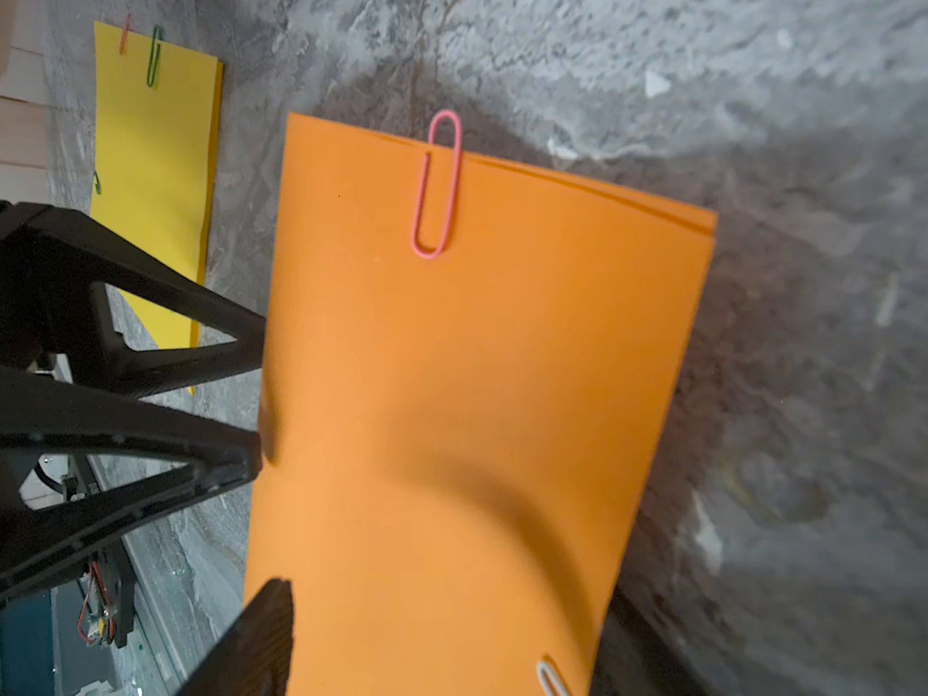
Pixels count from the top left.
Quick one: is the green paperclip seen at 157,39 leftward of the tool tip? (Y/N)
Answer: Y
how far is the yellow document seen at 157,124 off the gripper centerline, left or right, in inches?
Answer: left by 5.9 inches
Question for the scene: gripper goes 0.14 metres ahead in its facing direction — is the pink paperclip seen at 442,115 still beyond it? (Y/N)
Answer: N
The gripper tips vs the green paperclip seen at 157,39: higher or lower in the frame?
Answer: lower
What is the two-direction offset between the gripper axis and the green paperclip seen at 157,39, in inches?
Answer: left by 5.8 inches, then up by 3.9 inches
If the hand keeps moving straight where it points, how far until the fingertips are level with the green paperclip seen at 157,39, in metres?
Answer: 0.219 metres
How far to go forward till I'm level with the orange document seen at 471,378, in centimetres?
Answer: 2.4 centimetres
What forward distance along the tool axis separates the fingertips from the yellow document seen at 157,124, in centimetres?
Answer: 20.8 centimetres
